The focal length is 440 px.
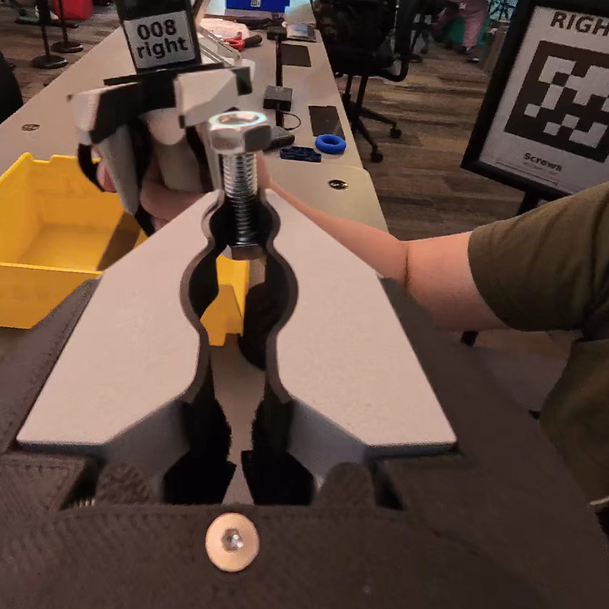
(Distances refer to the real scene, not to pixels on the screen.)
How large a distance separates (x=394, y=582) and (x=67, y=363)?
0.187ft

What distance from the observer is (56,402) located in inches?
2.70

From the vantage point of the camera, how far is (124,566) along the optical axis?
0.169ft

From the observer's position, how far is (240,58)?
1.230 metres

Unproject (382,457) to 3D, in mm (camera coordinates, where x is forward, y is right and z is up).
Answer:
(69, 10, -21)

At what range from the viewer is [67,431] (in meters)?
0.066

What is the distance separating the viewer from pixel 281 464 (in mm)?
381

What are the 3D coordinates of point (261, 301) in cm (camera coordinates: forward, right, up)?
(50.7, -5.3, 0.8)

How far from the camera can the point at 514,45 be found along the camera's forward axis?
688 millimetres

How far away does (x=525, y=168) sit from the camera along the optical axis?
799 mm

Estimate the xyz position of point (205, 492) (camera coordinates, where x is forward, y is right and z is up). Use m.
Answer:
(0.376, -0.083, -0.145)

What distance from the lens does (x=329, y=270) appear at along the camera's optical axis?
0.325 feet

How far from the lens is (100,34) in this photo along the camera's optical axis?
3.407 metres

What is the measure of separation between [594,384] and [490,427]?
380 millimetres
